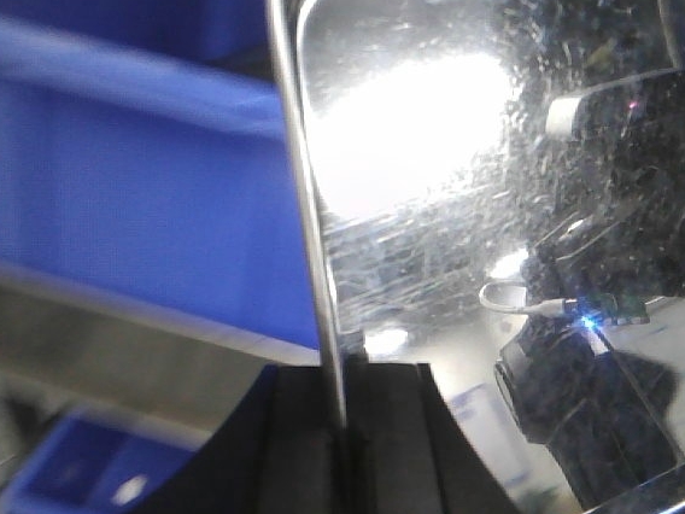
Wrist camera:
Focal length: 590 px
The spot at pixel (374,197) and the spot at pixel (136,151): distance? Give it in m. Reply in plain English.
0.228 meters or so.
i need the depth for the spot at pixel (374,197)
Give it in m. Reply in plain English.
It's about 0.133 meters away.
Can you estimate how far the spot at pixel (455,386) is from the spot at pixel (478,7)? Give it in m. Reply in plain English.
approx 0.092 meters
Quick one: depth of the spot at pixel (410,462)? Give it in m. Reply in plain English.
The camera is 0.081 meters from the spot at pixel (410,462).
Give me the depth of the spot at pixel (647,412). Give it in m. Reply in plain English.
I'd say 0.174 meters.
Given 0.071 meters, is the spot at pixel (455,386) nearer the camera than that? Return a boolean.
False
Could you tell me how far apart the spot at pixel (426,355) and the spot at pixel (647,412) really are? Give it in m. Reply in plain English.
I get 0.073 meters.
